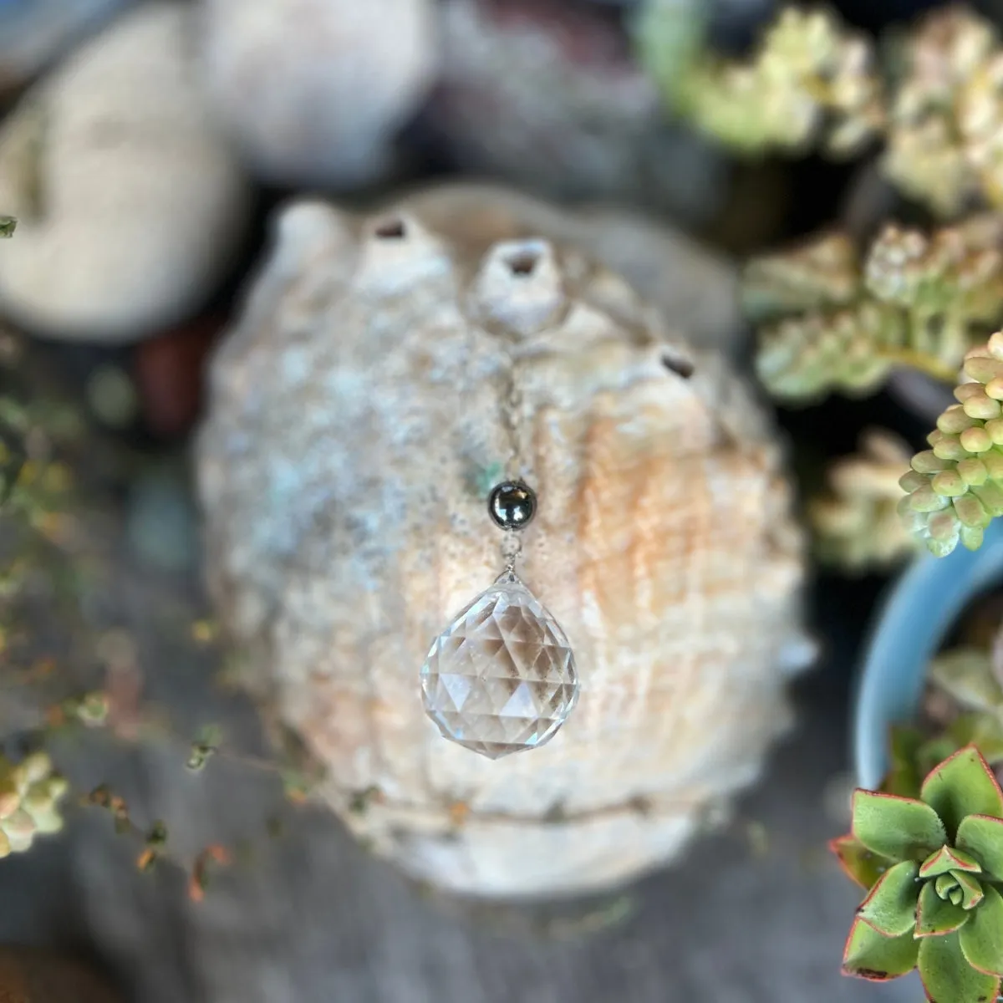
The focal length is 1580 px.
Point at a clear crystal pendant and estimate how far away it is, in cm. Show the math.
Location: (500, 672)
Opposite edges: (483, 754), (527, 517)
Apparent size = sqrt((527 - 483)**2 + (754 - 517)**2) = 241 px
True size ~ 4.0 cm
Distance from the camera = focal length * true size / apparent size = 1580 * 4.0 / 241 = 26.2 cm
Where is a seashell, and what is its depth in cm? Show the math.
Location: (418, 537)
Opposite edges: (318, 206), (669, 857)
Apparent size = sqrt((669 - 318)**2 + (857 - 206)**2) = 740 px
True size ~ 14.2 cm
Distance from the camera = focal length * true size / apparent size = 1580 * 14.2 / 740 = 30.3 cm
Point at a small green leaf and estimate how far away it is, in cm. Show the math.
Location: (896, 826)
Opposite edges: (853, 811), (944, 842)
Apparent size = sqrt((944 - 853)**2 + (842 - 811)**2) = 96 px
True size ~ 1.6 cm
Distance from the camera = focal length * true size / apparent size = 1580 * 1.6 / 96 = 26.3 cm
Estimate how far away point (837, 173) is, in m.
0.41
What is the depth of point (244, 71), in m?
0.35
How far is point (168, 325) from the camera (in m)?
0.39
